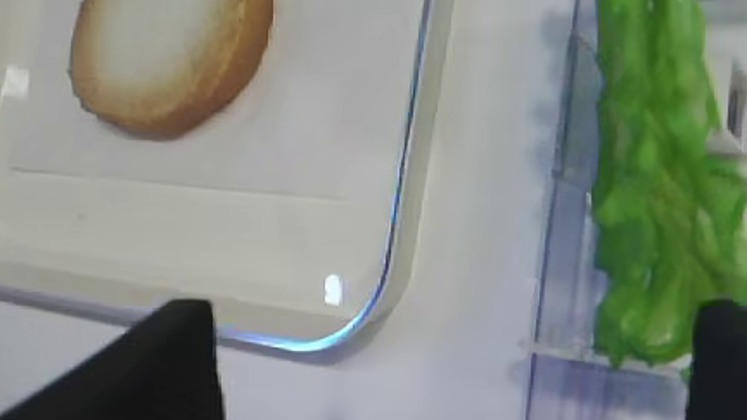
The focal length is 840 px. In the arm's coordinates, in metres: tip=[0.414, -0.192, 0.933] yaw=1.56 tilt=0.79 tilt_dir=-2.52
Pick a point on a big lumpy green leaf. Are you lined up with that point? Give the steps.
Big lumpy green leaf: pixel (670, 203)
Spot straight below the gripper: (612, 352)
Offset right in the picture ~ 0.024 m
Offset up in the picture ~ 0.023 m
Picture right, in the arm's axes = (cos(yaw), sin(yaw)) = (cos(1.56), sin(1.56)) = (0.011, 1.000)
Picture up, in the arm's axes = (-sin(yaw), cos(yaw)) = (-1.000, 0.011)
Move = offset right * picture right + offset up * picture up = 0.024 * (0.011, 1.000) + 0.023 * (-1.000, 0.011) = (-0.023, 0.024) m
Target = tip + move = (0.414, -0.192) + (-0.023, 0.024) = (0.391, -0.168) m
Distance to move = sqrt((-0.023)**2 + 0.024**2) = 0.033 m
Lined up (within 0.02 m)? 0.033 >= 0.02, so no
